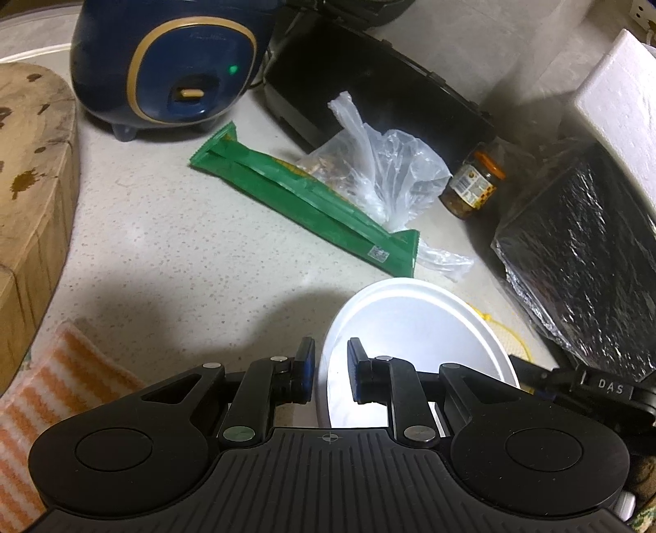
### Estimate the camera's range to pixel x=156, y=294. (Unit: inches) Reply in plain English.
The distance from the camera to pixel x=156, y=294 is 6.9 in.

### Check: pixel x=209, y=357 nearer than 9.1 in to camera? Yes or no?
Yes

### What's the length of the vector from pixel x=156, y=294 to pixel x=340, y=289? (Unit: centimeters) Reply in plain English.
As the crow flies, pixel x=156, y=294 to pixel x=340, y=289 is 14.8 cm.

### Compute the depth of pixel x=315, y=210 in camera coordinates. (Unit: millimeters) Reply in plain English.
The camera sees pixel x=315, y=210 at a depth of 271 mm.

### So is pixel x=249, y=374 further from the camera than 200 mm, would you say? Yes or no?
No

